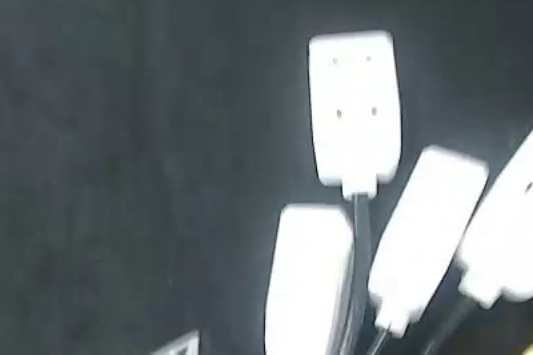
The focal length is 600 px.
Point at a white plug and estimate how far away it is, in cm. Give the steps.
Position in the image: (351, 66)
Endpoints: (350, 33), (360, 192)
Apparent span = √((360 − 350)² + (192 − 33)²) = 159 px
Physical span ≈ 5.6 cm
Depth = focal length × physical span / apparent span = 600 × 5.6 / 159 = 21.1 cm
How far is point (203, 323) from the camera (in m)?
0.214
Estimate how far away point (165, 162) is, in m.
0.231
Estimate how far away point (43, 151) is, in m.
0.240
